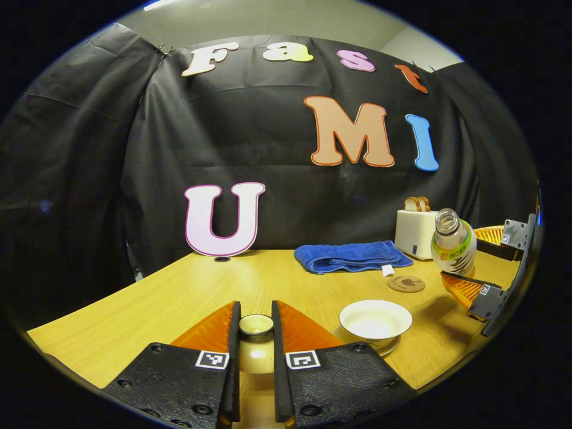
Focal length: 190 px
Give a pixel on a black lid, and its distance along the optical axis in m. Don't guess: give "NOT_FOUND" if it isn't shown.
NOT_FOUND

Which one's nearer, the coaster or pixel (300, 123)? Don't guess: give "NOT_FOUND" if it isn't shown.
The coaster is nearer.

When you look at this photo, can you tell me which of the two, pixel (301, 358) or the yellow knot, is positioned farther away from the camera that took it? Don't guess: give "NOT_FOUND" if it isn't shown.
NOT_FOUND

